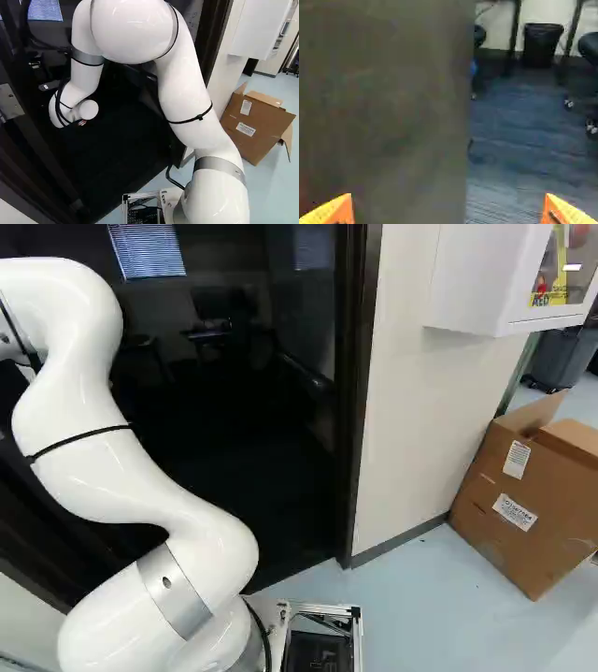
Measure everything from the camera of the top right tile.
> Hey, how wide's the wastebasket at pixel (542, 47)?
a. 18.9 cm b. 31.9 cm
b. 31.9 cm
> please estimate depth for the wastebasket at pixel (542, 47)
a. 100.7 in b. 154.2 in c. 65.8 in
a. 100.7 in
